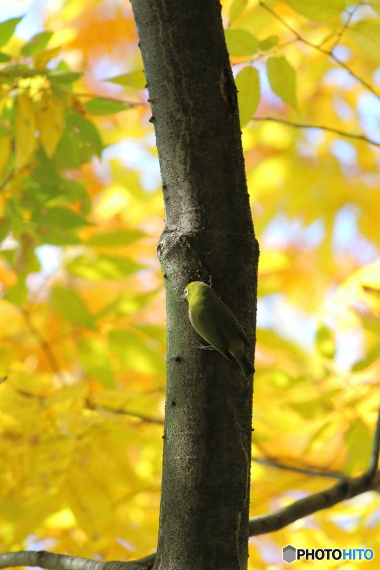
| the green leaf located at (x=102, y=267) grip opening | 3.5 cm. |
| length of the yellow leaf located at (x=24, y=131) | 8.7 cm. |
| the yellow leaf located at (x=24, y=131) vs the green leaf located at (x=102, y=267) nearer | The yellow leaf. |
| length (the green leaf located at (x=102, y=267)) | 10.4 cm. |
